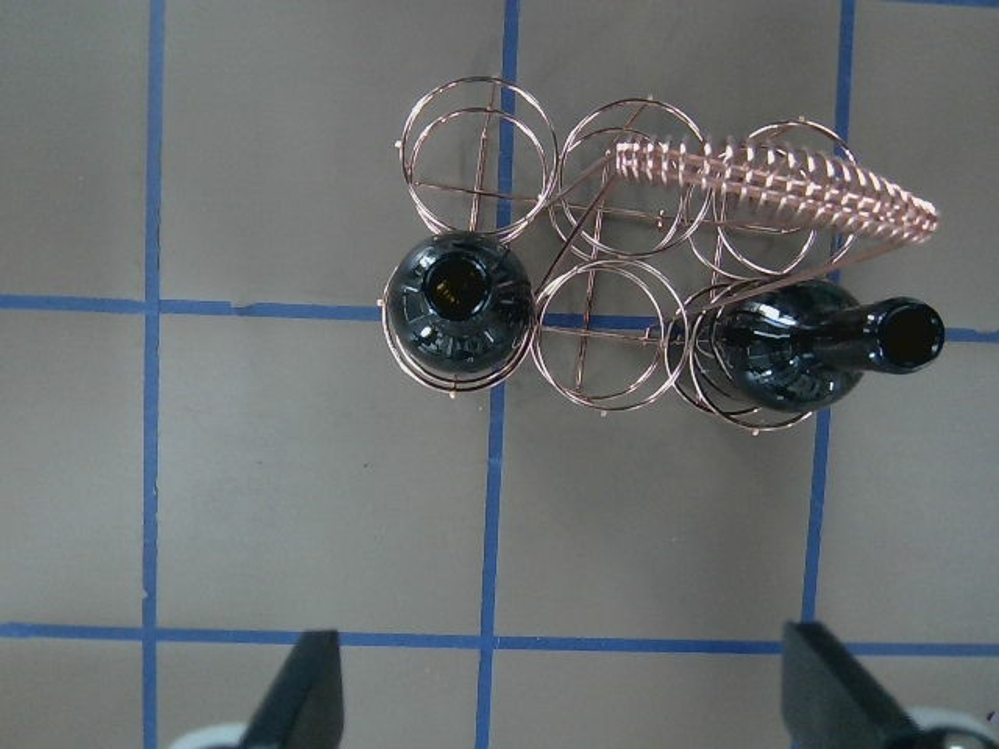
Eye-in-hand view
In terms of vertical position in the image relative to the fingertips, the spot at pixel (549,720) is further down.
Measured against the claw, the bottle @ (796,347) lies right.
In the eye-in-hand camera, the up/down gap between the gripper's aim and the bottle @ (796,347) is 55 mm up.
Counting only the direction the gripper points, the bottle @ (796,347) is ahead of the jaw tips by 180 mm.
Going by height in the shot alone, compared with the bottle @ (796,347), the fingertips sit lower.
